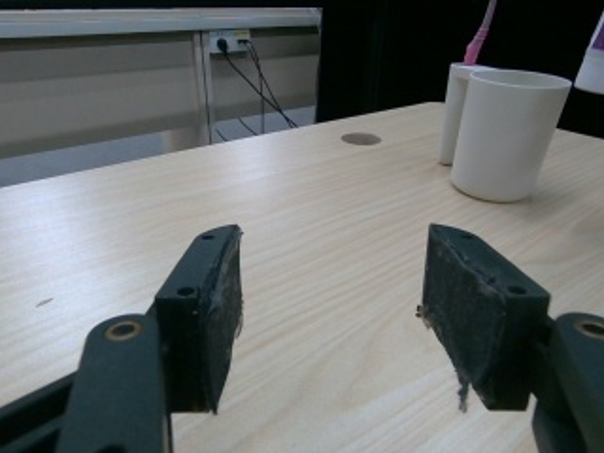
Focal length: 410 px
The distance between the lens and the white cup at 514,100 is 12 in.
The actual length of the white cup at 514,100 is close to 5 in.
